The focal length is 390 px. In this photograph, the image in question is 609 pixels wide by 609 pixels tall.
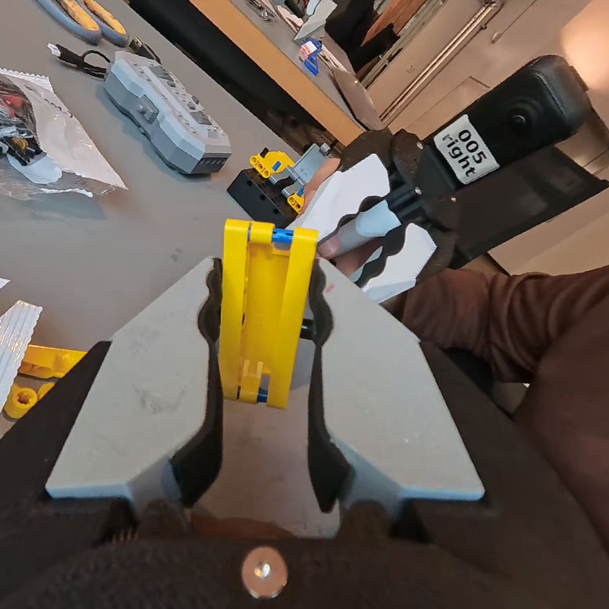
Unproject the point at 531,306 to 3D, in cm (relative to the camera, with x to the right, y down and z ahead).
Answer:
(22.8, 0.1, 42.7)

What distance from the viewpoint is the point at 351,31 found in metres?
2.693

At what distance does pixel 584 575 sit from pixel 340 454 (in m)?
0.036

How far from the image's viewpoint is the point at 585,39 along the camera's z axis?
4631 millimetres

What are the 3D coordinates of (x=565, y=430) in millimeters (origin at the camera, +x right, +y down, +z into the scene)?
(201, 97, 329)

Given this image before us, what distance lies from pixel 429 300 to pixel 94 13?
441 mm

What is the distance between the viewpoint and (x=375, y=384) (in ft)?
0.278

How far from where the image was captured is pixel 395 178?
25.3 centimetres

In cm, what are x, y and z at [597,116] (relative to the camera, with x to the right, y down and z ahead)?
(353.3, -231.4, 513.7)

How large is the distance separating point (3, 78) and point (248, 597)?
0.807 ft

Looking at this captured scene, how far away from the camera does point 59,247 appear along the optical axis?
0.177m

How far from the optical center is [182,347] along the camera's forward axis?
0.292 feet

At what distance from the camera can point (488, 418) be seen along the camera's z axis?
0.260ft

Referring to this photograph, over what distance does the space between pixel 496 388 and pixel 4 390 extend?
48.2 cm

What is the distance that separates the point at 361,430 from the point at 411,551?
0.075 ft

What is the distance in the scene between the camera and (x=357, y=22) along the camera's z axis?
2668 millimetres

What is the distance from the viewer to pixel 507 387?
48.4 cm
